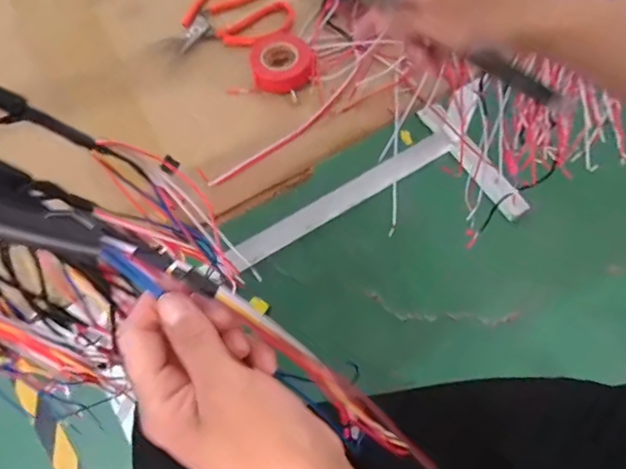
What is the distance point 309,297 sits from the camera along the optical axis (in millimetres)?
1056

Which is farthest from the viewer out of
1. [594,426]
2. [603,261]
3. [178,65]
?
[603,261]

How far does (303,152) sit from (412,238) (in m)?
0.713

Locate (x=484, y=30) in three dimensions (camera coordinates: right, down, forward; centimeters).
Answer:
(11.6, -13.9, 34.0)

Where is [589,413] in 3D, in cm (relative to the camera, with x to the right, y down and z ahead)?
(22.9, 14.8, 41.4)

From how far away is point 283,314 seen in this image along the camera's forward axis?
1.046m

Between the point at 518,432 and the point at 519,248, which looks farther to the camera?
the point at 519,248

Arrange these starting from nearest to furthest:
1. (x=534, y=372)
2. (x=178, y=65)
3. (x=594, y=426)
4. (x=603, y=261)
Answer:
1. (x=594, y=426)
2. (x=178, y=65)
3. (x=534, y=372)
4. (x=603, y=261)

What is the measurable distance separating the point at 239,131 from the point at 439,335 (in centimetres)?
70.4

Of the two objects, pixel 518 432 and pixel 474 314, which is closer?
pixel 518 432

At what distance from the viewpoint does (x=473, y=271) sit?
3.607 ft

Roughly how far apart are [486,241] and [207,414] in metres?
1.001

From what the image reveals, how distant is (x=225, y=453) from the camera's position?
0.684ft

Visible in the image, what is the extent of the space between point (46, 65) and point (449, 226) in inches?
33.94

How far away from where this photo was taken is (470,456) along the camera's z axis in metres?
0.424

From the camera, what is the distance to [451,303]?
3.541 ft

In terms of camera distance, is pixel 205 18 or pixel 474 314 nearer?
pixel 205 18

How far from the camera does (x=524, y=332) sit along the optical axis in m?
1.014

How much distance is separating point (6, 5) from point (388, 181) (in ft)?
2.679

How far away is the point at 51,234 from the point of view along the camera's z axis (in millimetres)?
210

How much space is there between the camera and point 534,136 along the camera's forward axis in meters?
0.519

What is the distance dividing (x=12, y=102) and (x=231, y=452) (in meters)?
0.230

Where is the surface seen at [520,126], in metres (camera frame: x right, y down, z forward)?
(0.206, -0.108, 0.498)
